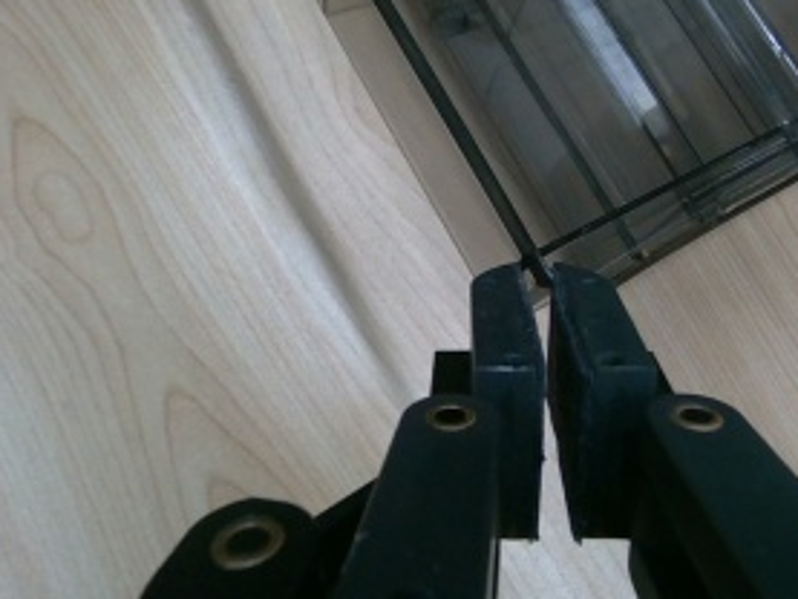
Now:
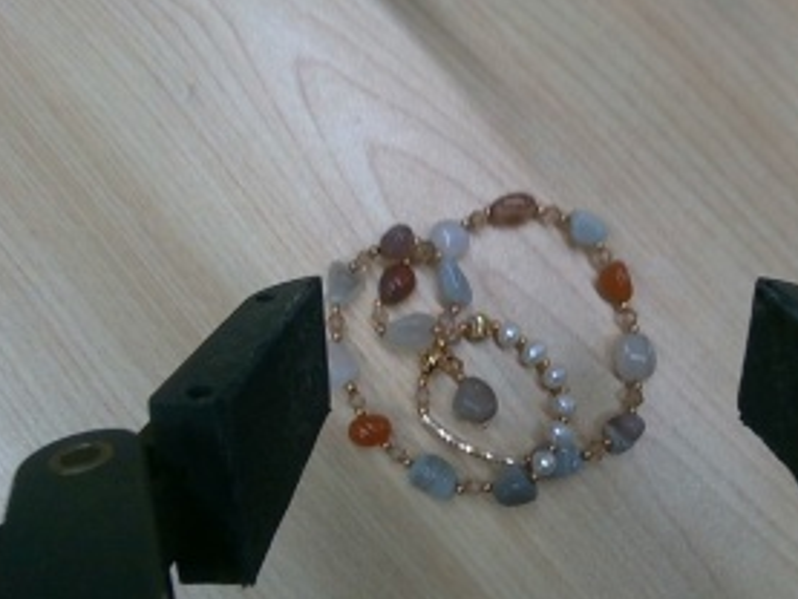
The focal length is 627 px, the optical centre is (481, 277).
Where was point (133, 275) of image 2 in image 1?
out of view
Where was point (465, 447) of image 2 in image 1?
out of view
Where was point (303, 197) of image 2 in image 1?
[142, 516]
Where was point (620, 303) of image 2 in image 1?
out of view
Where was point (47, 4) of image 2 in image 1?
out of view
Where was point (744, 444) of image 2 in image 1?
out of view
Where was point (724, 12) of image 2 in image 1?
hidden
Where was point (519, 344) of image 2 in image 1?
out of view
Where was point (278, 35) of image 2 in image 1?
[158, 365]
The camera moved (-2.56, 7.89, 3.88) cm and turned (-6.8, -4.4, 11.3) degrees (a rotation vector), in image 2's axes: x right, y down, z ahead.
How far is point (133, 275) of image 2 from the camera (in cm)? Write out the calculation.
Match in image 1: out of view, so can't triangulate
Depth by eye ~ 13.8 cm
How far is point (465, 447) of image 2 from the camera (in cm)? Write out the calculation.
Match in image 1: out of view, so can't triangulate
Depth by eye ~ 13.8 cm
